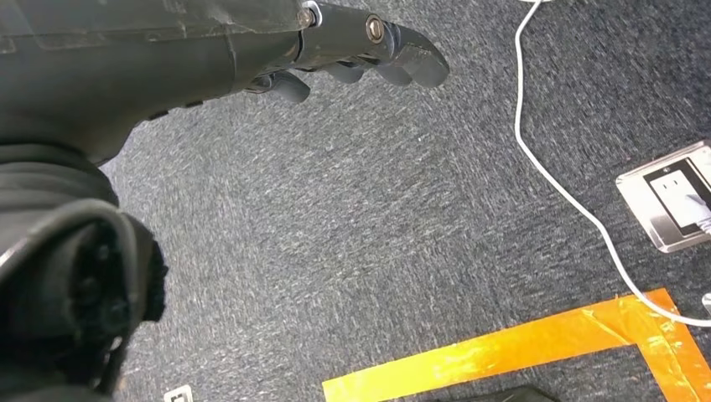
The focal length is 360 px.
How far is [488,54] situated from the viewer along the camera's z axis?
1.948 feet

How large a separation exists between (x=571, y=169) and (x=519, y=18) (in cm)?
25.8

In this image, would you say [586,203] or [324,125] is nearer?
[586,203]

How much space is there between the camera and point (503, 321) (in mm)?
534

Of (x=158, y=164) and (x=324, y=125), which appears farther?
(x=158, y=164)

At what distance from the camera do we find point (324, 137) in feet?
2.49

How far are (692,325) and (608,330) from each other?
0.08 m

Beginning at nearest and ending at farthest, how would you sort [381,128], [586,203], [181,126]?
1. [586,203]
2. [381,128]
3. [181,126]

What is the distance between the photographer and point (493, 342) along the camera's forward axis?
53.7 cm

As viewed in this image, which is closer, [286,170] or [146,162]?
[286,170]

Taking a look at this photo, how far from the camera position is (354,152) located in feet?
2.35

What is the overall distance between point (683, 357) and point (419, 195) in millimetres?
395

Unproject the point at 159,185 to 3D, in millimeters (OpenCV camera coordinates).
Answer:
(-580, -37, 1063)

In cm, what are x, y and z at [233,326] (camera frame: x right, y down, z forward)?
(-28.4, 29.7, 83.4)

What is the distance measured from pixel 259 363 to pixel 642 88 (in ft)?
2.74

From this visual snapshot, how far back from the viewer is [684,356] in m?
0.42

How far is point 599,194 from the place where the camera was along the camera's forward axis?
48.7cm

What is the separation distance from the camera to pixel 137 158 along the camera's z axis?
115.1 centimetres

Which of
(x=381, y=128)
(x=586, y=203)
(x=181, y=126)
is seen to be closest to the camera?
(x=586, y=203)

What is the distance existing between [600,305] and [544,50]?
37.6cm

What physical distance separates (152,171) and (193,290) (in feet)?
1.37

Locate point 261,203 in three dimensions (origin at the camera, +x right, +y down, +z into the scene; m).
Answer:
(-0.219, 0.013, 0.835)

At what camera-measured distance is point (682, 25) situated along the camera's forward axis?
462 mm
